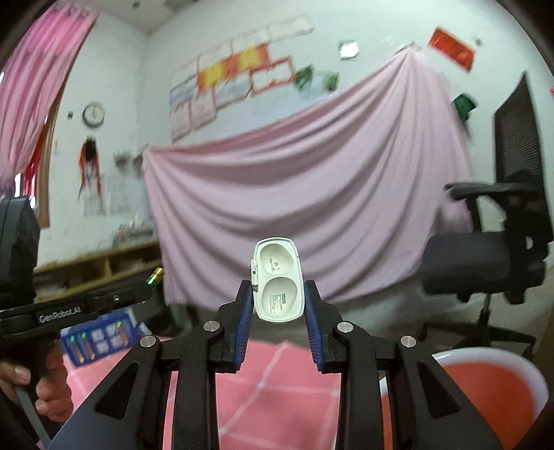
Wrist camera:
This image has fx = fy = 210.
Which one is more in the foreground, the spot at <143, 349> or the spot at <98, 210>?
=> Looks like the spot at <143, 349>.
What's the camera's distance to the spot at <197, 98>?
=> The camera is 117.5 cm from the spot at <197, 98>.
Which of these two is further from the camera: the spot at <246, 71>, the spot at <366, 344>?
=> I'd go with the spot at <246, 71>.
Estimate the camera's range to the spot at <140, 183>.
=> Around 143.0 cm.
